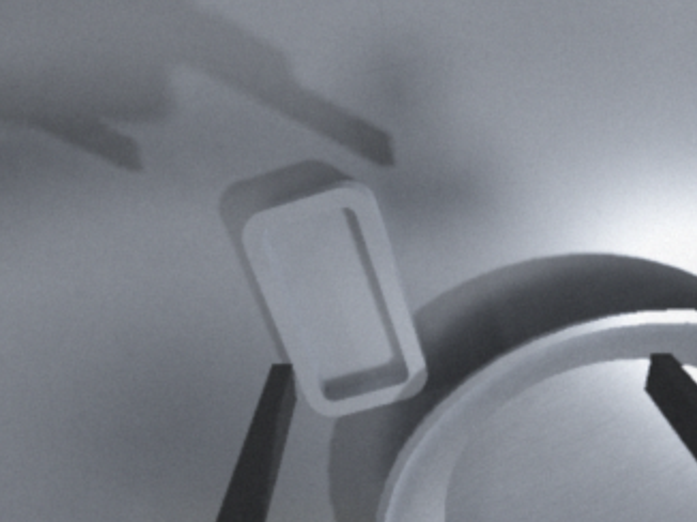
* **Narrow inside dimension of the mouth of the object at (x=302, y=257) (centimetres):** 3.4
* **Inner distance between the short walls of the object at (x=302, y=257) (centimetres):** 7.0
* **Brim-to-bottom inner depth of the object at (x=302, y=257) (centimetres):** 0.8
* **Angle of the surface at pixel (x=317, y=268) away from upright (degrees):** 90
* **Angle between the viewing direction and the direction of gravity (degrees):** 20
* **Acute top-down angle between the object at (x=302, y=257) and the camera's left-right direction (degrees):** 71
